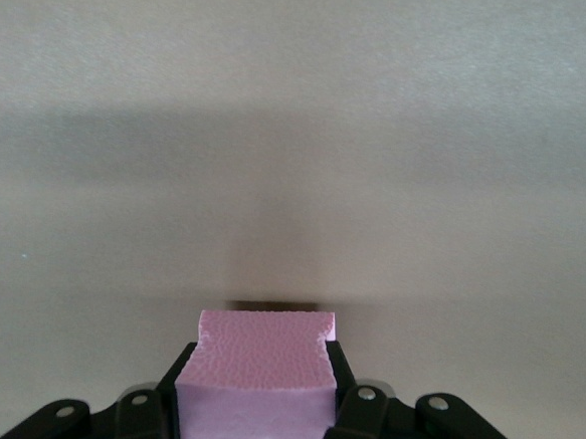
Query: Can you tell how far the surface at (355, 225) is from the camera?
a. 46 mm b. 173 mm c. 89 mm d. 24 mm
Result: b
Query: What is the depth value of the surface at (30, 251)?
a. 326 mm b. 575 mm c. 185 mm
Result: c
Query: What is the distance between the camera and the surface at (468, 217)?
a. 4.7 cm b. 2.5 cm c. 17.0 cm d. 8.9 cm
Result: c
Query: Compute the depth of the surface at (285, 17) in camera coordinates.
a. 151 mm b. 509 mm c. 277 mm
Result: a
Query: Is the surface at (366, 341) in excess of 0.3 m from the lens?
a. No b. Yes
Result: a
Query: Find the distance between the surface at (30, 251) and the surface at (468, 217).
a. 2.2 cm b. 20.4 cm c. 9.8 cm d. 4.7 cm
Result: b
